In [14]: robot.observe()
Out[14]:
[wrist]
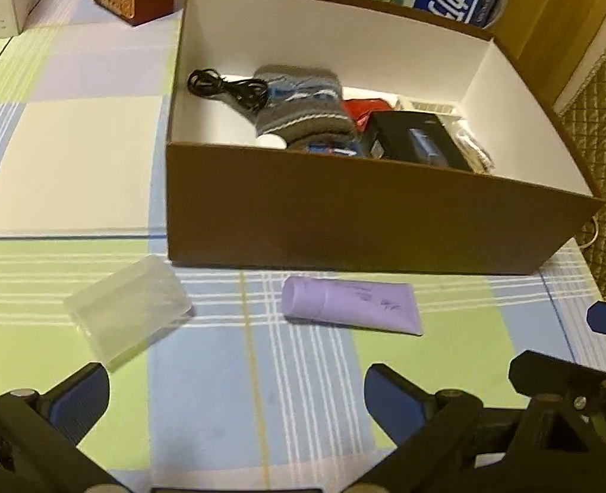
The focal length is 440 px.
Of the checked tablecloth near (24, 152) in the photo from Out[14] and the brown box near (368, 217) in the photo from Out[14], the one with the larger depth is the checked tablecloth.
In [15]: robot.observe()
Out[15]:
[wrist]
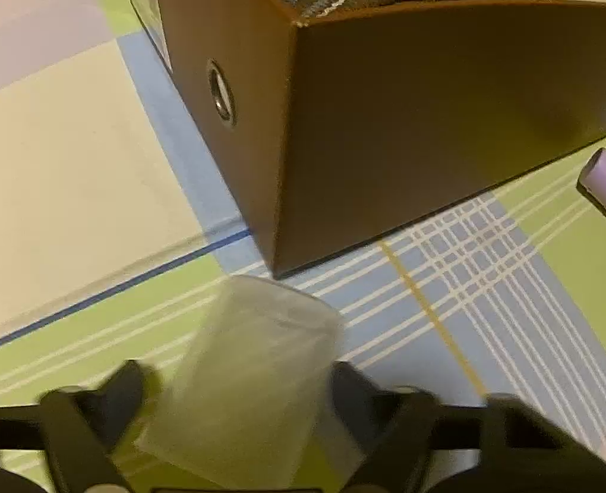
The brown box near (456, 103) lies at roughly 13.0 cm from the camera.
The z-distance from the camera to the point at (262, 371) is 16.6 cm.
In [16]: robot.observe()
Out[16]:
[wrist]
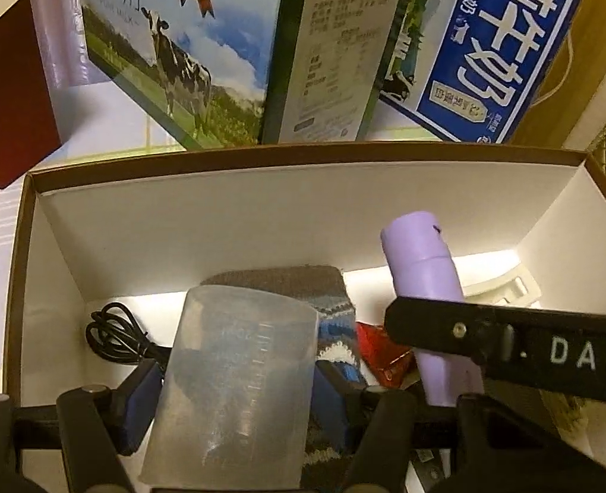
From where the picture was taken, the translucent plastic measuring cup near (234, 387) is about 13.3 cm away.
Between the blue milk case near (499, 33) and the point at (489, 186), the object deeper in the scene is the blue milk case near (499, 33).
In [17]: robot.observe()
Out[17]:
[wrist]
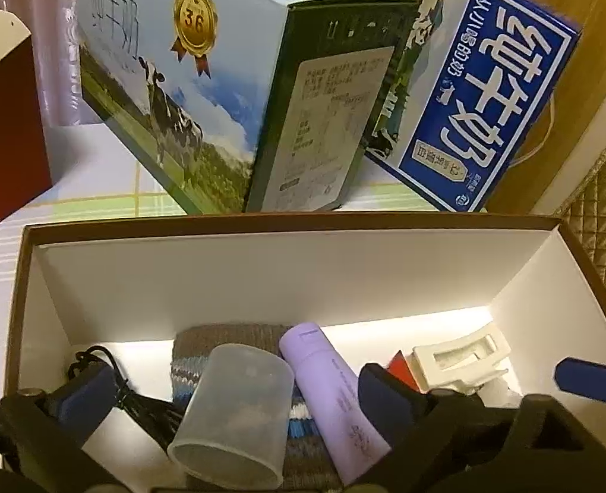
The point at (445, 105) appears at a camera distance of 37.7 cm.
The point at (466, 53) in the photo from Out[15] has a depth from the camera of 10.9 cm.
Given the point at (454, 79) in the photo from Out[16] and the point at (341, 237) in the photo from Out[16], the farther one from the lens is the point at (454, 79) in the photo from Out[16].
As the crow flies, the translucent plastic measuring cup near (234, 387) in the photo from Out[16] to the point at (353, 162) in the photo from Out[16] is 12.7 cm.
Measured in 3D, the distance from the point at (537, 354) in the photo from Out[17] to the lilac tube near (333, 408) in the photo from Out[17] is 19.1 cm.
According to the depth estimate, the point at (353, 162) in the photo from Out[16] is 21.4 cm from the camera.
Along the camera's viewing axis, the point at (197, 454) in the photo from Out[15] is 14.8 cm out.
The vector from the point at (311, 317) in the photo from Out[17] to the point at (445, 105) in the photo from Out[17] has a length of 23.1 cm.
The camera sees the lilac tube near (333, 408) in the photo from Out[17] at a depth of 22.6 cm.
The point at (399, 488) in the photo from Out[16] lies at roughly 6.2 cm from the camera.
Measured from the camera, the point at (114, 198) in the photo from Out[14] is 33.7 cm away.
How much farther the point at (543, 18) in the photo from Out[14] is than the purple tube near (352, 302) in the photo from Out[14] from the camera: 41.3 cm.
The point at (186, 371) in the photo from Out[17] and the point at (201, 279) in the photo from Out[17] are 6.0 cm apart.
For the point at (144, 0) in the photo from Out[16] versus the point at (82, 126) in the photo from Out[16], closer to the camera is the point at (144, 0) in the photo from Out[16].
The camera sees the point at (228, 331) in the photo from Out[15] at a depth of 17.3 cm.
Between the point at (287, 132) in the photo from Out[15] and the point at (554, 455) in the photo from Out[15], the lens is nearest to the point at (554, 455) in the photo from Out[15].
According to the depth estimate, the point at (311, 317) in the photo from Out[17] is 29.5 cm from the camera.
